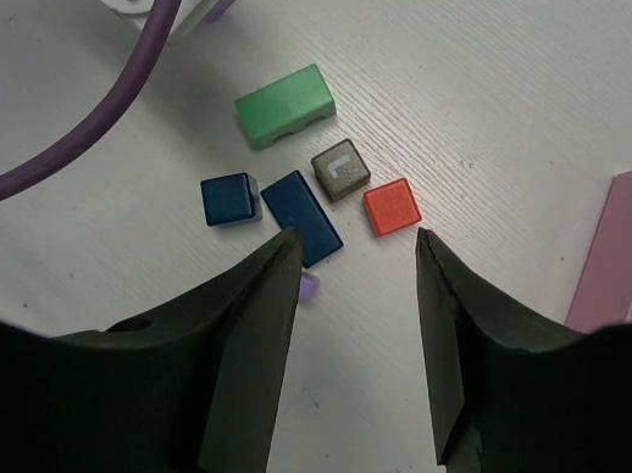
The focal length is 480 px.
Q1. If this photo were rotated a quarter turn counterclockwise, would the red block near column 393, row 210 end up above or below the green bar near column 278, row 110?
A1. above

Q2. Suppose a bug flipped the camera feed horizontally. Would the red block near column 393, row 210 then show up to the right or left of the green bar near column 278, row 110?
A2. left

